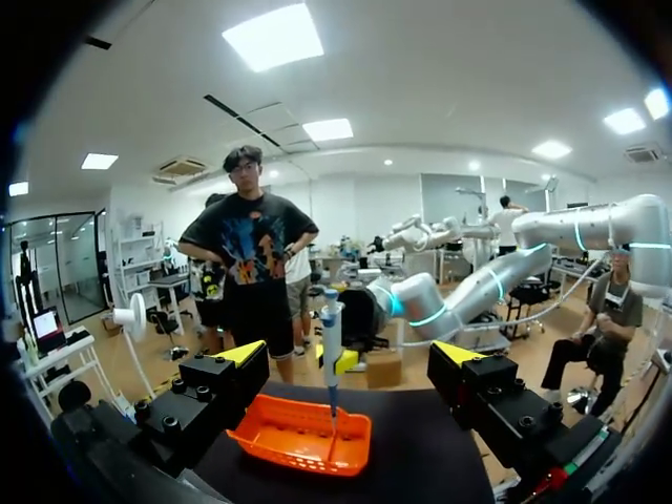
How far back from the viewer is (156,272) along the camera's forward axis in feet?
10.900

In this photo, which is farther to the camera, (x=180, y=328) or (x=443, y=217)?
(x=443, y=217)

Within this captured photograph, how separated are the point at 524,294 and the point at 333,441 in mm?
2640

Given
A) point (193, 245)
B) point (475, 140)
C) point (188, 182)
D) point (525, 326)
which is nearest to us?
point (193, 245)

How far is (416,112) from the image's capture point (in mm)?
2171

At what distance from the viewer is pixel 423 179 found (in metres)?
4.796

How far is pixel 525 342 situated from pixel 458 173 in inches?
164.82

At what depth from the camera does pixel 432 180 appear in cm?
477.2

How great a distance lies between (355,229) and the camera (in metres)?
5.044

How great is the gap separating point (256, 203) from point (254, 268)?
13.98 inches

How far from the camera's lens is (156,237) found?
3404 mm

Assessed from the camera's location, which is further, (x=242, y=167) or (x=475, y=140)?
(x=475, y=140)

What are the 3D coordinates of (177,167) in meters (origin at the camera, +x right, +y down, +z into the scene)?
(-2.909, -1.650, 2.777)

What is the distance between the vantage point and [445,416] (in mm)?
440

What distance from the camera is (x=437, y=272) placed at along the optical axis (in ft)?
15.395

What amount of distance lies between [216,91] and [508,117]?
10.670 feet

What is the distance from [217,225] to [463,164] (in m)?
4.534

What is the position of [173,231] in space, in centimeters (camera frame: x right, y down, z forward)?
(-388.6, -70.6, 389.2)

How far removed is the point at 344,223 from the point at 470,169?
10.385 ft

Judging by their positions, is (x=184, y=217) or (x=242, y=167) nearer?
(x=242, y=167)

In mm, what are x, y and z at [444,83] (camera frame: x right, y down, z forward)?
(944, -1723, 1462)

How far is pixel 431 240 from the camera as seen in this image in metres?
1.511

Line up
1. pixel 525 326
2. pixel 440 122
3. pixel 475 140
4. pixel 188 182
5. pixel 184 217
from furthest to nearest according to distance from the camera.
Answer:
pixel 184 217 → pixel 188 182 → pixel 475 140 → pixel 440 122 → pixel 525 326
